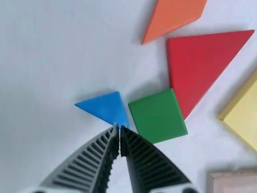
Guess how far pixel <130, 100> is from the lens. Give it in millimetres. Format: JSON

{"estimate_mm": 142}

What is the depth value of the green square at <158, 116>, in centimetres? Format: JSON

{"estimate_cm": 13.4}

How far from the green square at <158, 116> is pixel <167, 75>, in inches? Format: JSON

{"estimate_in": 1.3}

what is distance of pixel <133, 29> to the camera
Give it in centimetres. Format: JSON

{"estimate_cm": 13.7}

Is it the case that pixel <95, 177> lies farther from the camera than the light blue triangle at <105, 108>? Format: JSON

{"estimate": false}

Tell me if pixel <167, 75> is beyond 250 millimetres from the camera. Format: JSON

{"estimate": false}

